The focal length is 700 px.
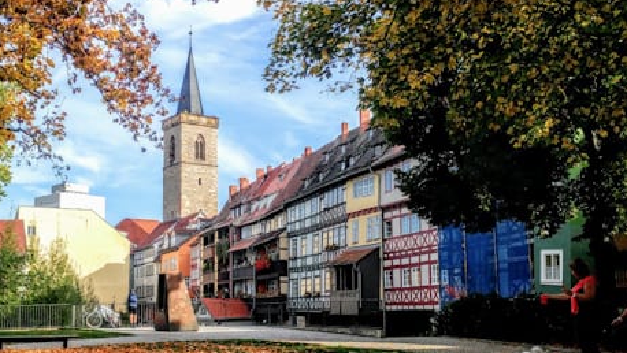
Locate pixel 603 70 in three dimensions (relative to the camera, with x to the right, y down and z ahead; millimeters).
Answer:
(5325, -1948, 13716)

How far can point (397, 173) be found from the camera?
939 inches

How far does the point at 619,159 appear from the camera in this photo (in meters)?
21.3

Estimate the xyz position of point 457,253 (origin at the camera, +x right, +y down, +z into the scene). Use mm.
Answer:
(7326, 3996, 36583)

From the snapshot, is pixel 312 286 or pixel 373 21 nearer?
pixel 373 21

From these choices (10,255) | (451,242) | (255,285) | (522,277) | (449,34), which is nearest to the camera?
(449,34)

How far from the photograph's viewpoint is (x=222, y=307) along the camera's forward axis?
201 feet

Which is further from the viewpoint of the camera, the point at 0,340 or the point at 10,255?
the point at 10,255

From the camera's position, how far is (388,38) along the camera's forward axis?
11842mm

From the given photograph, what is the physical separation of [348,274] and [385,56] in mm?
33095

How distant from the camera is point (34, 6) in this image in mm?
13393

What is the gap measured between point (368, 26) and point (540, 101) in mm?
3567

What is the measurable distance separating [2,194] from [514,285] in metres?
24.2

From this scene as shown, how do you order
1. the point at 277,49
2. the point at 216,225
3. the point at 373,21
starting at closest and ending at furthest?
the point at 373,21 < the point at 277,49 < the point at 216,225

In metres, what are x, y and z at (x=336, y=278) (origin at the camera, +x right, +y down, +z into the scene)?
(1.44, 6.73, 46.07)

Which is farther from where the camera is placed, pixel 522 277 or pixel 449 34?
pixel 522 277

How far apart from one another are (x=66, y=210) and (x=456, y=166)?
2444 inches

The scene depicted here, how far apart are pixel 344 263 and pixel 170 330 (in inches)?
650

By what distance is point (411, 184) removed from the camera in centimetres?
2371

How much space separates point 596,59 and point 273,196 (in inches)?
2120

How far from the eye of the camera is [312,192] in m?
53.5

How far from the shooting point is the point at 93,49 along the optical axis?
1423 centimetres

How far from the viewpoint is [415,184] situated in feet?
77.7
